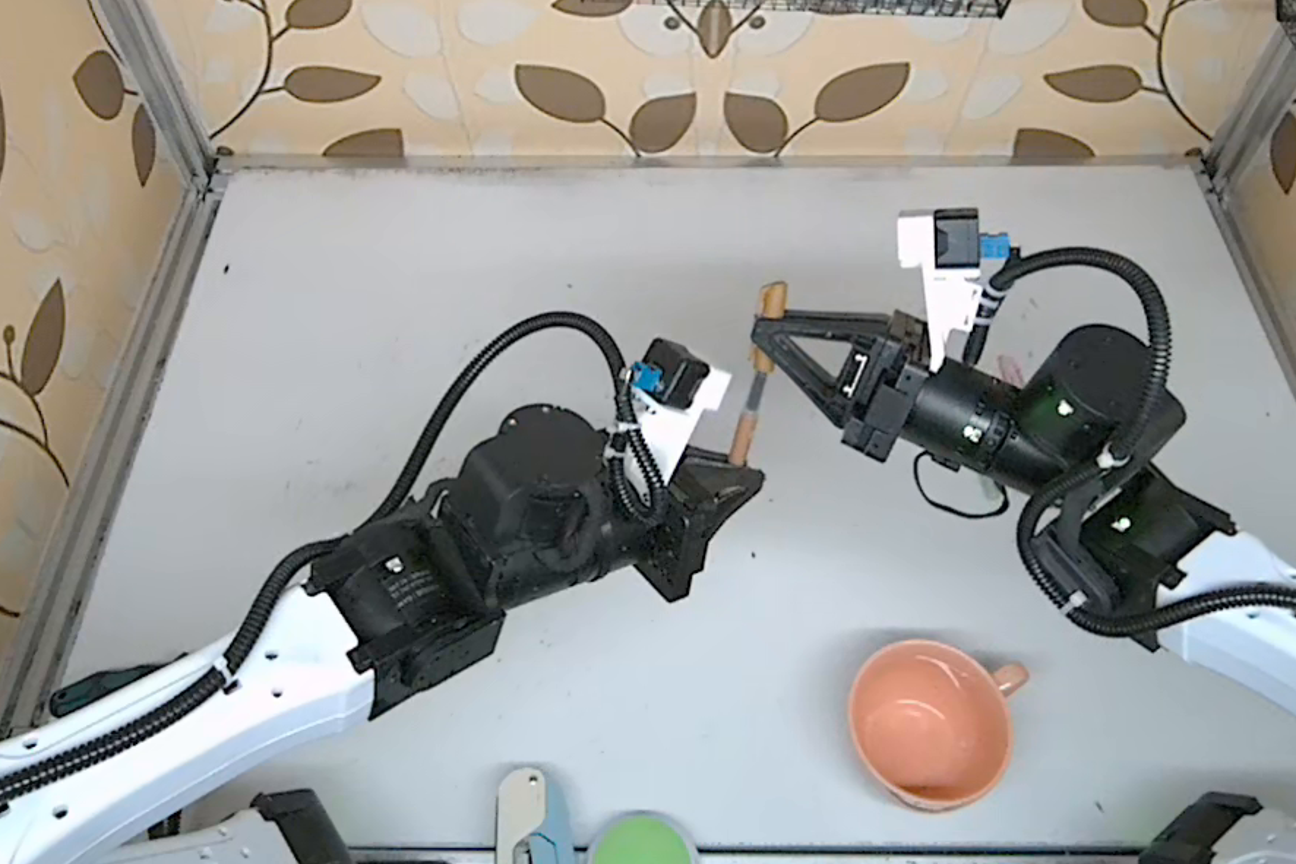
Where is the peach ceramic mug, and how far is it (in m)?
(932, 722), 0.833 m
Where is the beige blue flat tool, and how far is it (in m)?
(533, 817), 0.765 m
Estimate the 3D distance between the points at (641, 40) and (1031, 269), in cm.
63.5
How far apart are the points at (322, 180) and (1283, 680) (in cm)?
101.6
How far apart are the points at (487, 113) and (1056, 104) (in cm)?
63.1
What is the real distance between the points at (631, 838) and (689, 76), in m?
0.737
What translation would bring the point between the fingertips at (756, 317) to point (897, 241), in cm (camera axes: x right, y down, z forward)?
7.5, -4.6, -4.8
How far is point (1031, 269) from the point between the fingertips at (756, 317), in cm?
16.4
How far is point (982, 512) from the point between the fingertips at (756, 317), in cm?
18.6
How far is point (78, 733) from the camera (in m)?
0.457
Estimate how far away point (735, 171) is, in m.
1.227
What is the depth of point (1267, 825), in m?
0.636
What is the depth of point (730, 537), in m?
0.691
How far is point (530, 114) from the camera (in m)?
1.212
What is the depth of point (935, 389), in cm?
62.0
